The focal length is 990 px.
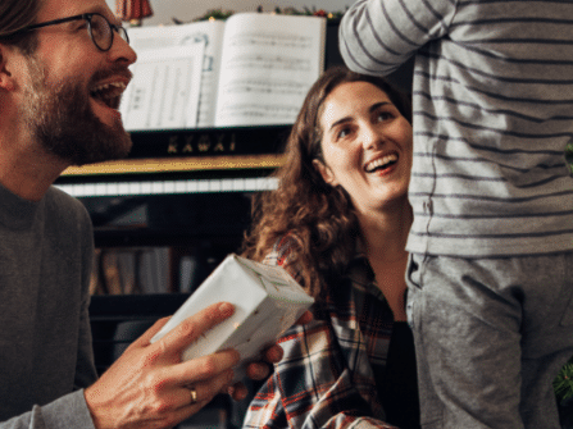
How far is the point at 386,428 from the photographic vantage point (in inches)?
62.2

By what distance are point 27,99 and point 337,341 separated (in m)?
0.66

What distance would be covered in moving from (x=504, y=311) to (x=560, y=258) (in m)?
0.11

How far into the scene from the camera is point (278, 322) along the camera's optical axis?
45.6 inches

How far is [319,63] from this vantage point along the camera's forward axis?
2.64 metres

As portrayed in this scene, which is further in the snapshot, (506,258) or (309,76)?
(309,76)

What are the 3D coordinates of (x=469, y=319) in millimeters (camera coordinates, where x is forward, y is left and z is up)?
(1241, -225, -129)

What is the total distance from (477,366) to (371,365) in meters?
0.45

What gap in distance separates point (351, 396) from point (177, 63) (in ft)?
4.55

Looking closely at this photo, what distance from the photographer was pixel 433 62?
4.34 ft

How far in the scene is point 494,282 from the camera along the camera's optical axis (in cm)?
125

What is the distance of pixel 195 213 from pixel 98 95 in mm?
1084

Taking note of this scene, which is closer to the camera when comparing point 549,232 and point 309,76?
point 549,232

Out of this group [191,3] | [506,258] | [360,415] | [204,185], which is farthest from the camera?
[191,3]

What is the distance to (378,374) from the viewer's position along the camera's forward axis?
1.69m

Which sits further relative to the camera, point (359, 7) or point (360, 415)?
point (360, 415)

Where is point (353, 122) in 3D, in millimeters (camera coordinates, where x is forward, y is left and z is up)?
(1832, -122, 170)

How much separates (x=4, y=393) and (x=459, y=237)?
0.59m

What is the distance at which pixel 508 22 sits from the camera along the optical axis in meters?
1.24

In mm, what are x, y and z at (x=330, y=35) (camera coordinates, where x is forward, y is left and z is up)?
(2671, -117, 484)

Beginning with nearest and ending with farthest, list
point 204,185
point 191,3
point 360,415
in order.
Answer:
point 360,415 < point 204,185 < point 191,3

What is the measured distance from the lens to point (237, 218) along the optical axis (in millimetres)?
2424

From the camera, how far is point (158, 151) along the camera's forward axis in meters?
2.47
